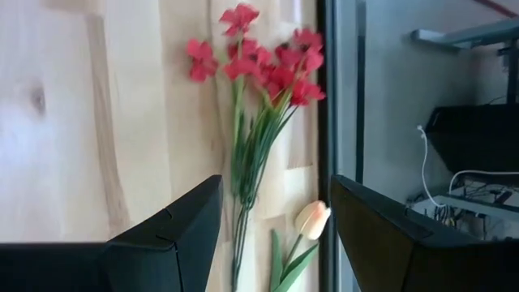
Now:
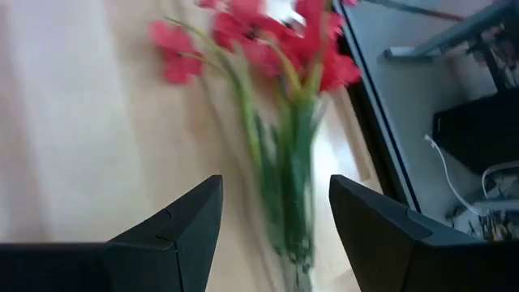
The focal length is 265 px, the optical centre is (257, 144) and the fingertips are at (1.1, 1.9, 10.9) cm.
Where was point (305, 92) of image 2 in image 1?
[275, 109]
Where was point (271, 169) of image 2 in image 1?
[242, 147]
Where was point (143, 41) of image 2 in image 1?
[180, 48]
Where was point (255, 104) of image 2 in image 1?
[244, 103]
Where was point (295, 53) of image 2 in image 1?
[277, 79]
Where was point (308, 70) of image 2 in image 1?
[282, 93]
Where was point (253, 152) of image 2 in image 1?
[234, 135]
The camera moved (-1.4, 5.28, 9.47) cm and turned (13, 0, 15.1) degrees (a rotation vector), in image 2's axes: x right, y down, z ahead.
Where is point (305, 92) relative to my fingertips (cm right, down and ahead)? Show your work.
Match in image 1: (275, 109)
Lens distortion: small
Without the rotation = (275, 109) rotated by (-13, 0, -15.1) degrees = (273, 165)
Parallax in y = 165 - 92 = 73 px
Pixels from centre = 165 - 144 = 21 px
Depth = (focal length * move down - pixels from centre * move ahead) / parallax = (265 * 5.28 - 21 * 9.47) / 73 = (1399.2 - 198.87) / 73 = 1200.33 / 73 = 16.4 cm
Right of the camera = (x - centre x) * depth / focal length = (305 - 257) * 16.4 / 265 = 3.0 cm
Down from the camera = (y - centre y) * depth / focal length = (92 - 144) * 16.4 / 265 = -3.2 cm
From the fingertips = (right, down, depth) - fingertips = (3.0, -3.2, 16.4) - (1.1, 1.9, 10.9) = (1.9, -5.1, 5.5) cm
Between the fingers? no
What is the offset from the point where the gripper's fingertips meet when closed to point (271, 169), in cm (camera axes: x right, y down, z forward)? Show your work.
Match in image 1: (242, 147)
Lens distortion: small
Without the rotation = (242, 147) rotated by (-13, 0, -15.1) degrees = (251, 212)
Parallax in y = 212 - 169 = 43 px
Pixels from centre = 212 - 144 = 68 px
Depth = (focal length * move down - pixels from centre * move ahead) / parallax = (265 * 5.28 - 68 * 9.47) / 43 = (1399.2 - 643.96) / 43 = 755.24 / 43 = 17.6 cm
Right of the camera = (x - centre x) * depth / focal length = (271 - 257) * 17.6 / 265 = 0.9 cm
Down from the camera = (y - centre y) * depth / focal length = (169 - 144) * 17.6 / 265 = 1.7 cm
From the fingertips = (right, down, depth) - fingertips = (0.9, 1.7, 17.6) - (1.1, 1.9, 10.9) = (-0.2, -0.2, 6.7) cm
Between the fingers? no
